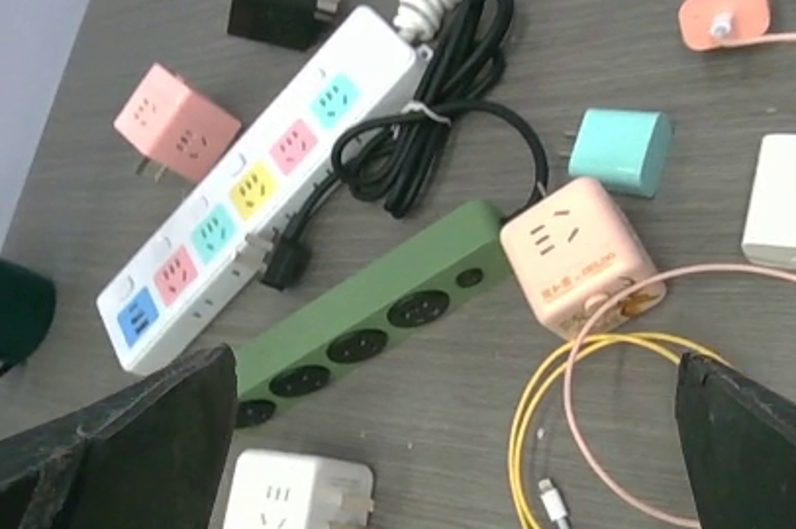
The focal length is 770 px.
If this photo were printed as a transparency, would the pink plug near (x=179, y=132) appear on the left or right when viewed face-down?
right
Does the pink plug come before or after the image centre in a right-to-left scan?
after
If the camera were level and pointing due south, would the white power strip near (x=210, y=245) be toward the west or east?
east
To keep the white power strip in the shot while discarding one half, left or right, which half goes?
right
